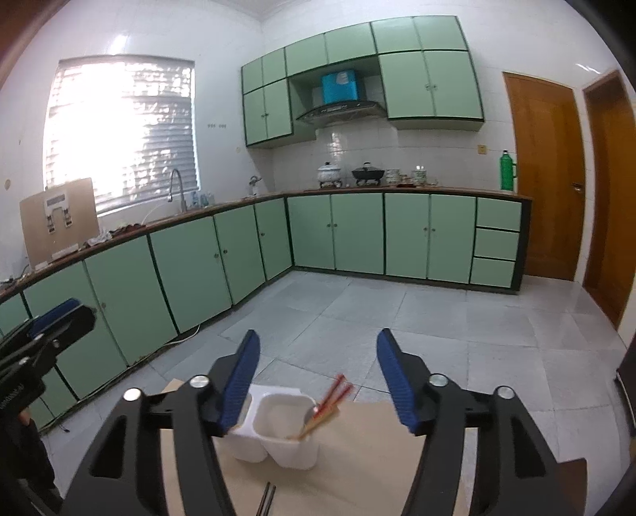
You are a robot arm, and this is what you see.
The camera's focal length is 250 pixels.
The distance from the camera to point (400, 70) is 1.36 metres.
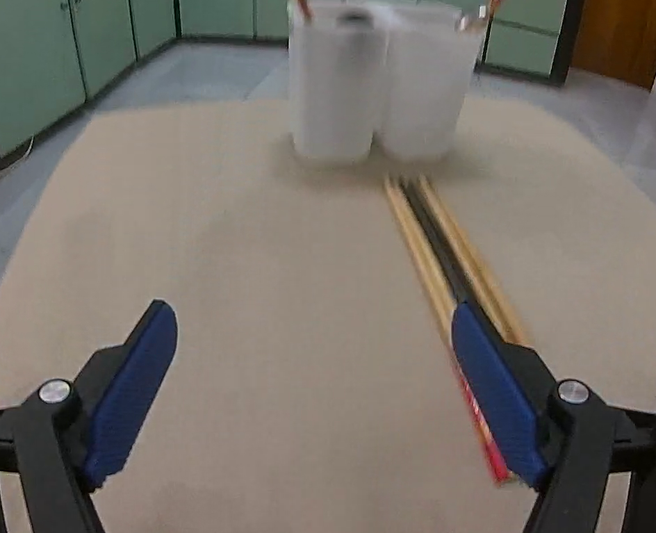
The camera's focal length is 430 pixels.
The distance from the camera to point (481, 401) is 0.10 metres.
